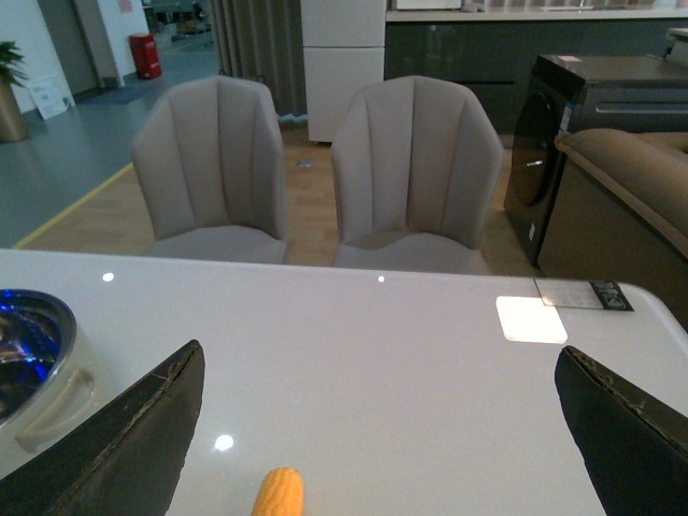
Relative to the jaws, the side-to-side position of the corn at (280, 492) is 0.065 metres to the left.
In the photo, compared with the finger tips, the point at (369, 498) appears lower.
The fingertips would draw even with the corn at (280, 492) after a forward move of 0.146 metres.
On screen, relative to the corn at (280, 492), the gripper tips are higher.
